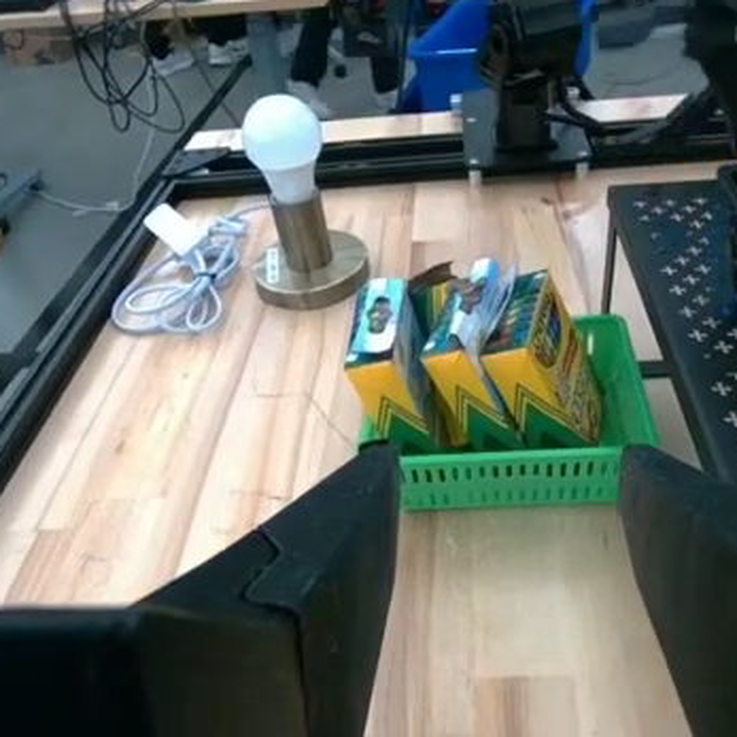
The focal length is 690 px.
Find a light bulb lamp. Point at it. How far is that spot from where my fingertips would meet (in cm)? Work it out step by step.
Where the fingertips would meet: pixel (515, 481), depth ≈ 11.0 cm
Light bulb lamp: pixel (311, 270), depth ≈ 56.2 cm
Forward = object depth - fingertip depth = 56.2 - 11.0 = 45.2 cm
Right of the fingertips ≈ -12.5 cm
Down from the fingertips ≈ -9.3 cm
Distance = sqrt(forward^2 + right^2 + down^2) = sqrt(45.2^2 + (-12.5)^2 + (-9.3)^2) = 47.8 cm
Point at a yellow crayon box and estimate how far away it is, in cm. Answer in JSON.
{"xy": [538, 366], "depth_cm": 35.1}
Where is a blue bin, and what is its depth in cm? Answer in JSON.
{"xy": [442, 49], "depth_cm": 181.8}
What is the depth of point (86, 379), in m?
0.510
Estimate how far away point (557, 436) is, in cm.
37.3
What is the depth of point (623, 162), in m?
0.693
